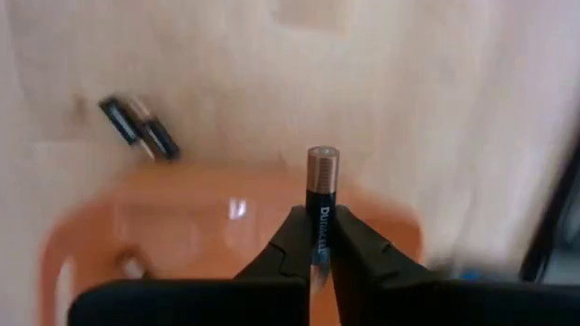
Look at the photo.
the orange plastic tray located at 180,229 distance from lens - 0.220 m
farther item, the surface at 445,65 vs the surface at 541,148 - the surface at 541,148
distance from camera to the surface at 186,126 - 0.202 m
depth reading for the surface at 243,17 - 0.192 m
